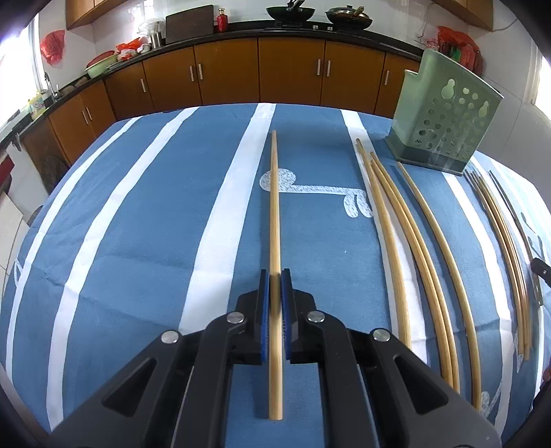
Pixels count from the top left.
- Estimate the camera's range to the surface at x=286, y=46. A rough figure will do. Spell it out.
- Eight hundred eighty-seven millimetres
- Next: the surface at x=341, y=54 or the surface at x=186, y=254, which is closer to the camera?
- The surface at x=186, y=254
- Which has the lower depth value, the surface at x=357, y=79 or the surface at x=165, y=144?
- The surface at x=165, y=144
